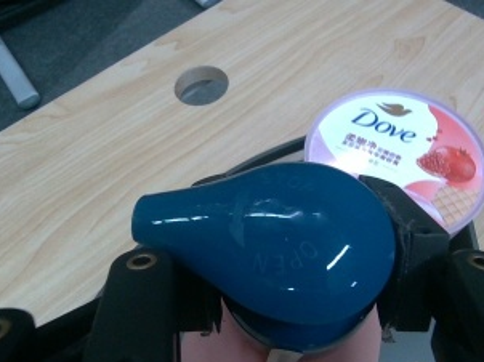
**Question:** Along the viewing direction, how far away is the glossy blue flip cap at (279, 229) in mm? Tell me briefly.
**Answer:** Depth: 74 mm.

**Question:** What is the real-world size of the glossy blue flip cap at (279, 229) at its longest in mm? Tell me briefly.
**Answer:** Somewhere around 55 mm.

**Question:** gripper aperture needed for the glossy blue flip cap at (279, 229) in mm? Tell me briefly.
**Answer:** Probably around 34 mm.

